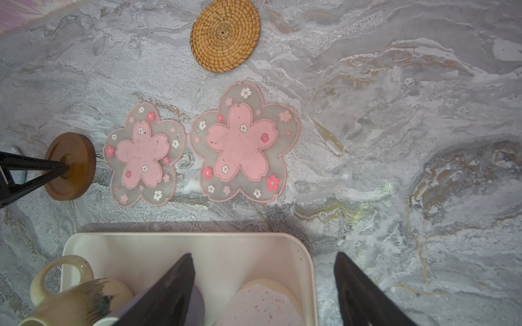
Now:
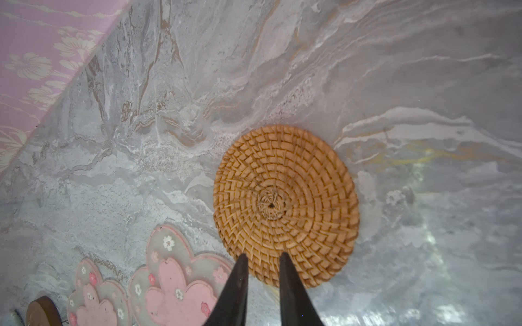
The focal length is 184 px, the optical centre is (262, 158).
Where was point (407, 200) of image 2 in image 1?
[412, 81]
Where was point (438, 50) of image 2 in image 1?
[445, 16]
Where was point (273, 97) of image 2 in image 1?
[355, 17]
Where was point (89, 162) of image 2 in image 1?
[177, 27]
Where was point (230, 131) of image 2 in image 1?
[319, 29]
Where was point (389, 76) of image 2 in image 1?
[420, 22]
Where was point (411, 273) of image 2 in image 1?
[404, 116]
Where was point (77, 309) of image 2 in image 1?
[119, 142]
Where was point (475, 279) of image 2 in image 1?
[432, 119]
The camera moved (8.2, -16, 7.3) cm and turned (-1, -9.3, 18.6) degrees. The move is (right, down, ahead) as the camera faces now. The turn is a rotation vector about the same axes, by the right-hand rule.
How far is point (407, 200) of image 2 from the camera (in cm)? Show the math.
In image 1: (412, 81)
Lens distortion: small
Corrected for the turn = (412, 81) rotated by (1, 9.3, -18.6) degrees = (430, 9)
Disparity in y = 9 − 200 = -191 px
Pixels from centre = 9 − 158 = -149 px
Depth = (focal length × move down − pixels from centre × move ahead) / disparity = (184 × (-16) − (-149) × 7.3) / (-191) = (-2944 − (-1087.7)) / (-191) = -1856.3 / (-191) = 9.7 cm
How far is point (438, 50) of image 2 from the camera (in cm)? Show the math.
In image 1: (445, 16)
Lens distortion: small, but non-square pixels can throw off triangulation
Depth by eye ≈ 9.6 cm
